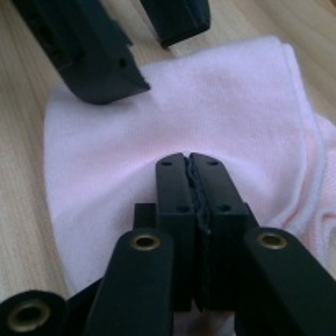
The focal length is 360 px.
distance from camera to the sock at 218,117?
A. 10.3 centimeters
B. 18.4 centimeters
A
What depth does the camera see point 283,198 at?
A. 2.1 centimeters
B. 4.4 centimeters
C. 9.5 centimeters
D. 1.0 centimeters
C
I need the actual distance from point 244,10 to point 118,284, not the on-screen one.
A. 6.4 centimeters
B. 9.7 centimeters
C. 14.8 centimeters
C
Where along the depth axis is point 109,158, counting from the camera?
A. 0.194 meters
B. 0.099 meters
B
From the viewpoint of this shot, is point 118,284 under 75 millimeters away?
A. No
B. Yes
B
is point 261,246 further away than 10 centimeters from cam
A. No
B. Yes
A
